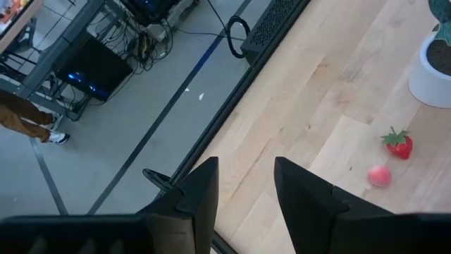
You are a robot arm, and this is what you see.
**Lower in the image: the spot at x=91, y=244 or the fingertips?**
the spot at x=91, y=244

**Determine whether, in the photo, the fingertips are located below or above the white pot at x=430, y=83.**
below

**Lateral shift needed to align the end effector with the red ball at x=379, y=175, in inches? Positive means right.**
+8.4

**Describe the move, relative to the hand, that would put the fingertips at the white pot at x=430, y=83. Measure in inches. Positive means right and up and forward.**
[+11.2, +0.2, +9.3]

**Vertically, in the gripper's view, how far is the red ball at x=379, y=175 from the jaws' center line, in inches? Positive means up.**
-4.8

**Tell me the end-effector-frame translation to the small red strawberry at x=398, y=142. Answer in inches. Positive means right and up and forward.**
[+9.6, -3.0, +8.4]

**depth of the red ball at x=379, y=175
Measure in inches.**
13.1

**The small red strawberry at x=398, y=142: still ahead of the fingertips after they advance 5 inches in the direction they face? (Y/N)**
Y

